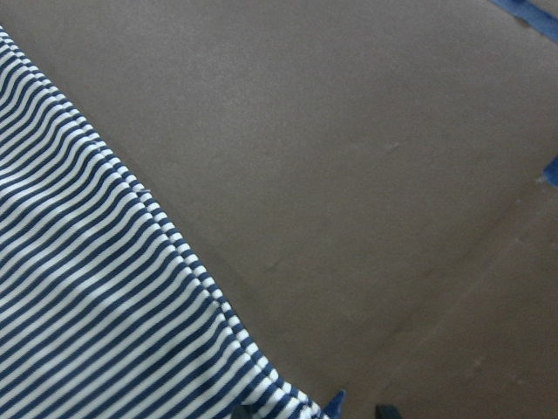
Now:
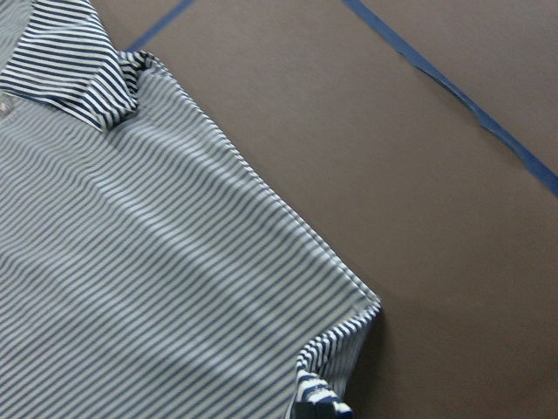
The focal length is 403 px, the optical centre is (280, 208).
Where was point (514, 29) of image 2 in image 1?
out of view
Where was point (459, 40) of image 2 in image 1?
out of view
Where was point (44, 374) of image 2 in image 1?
out of view
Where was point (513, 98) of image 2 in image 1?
out of view
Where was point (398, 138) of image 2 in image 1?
out of view
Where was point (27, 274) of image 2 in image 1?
out of view
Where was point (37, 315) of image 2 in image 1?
out of view
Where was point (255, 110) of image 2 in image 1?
out of view
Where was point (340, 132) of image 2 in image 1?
out of view
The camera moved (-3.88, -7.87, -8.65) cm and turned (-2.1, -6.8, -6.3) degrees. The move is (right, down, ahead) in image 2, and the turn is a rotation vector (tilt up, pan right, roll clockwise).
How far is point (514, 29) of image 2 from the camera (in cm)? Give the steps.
In image 1: out of view, so can't triangulate
Estimated depth ≈ 28.6 cm
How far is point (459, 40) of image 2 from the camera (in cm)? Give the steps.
In image 1: out of view, so can't triangulate
Estimated depth ≈ 29.4 cm
